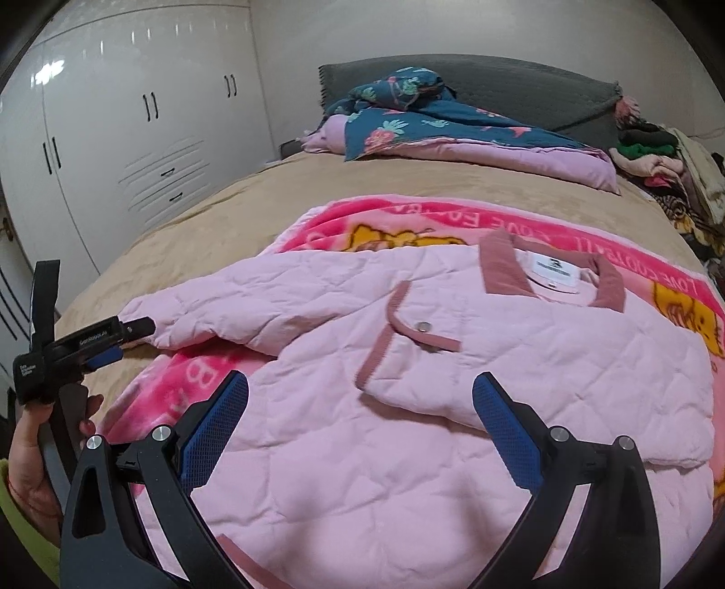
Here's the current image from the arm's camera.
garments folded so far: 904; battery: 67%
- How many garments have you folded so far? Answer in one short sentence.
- I have folded 904 garments so far.
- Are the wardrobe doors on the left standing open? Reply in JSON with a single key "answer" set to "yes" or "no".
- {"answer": "no"}
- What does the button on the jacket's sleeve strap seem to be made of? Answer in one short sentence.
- The button seems to be made of metal.
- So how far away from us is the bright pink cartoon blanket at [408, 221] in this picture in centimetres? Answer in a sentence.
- It's 51.5 centimetres away.
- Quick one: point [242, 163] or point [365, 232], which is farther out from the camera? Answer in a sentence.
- Point [242, 163] is deeper.
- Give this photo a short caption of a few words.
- Quilted jacket laid out on a bed
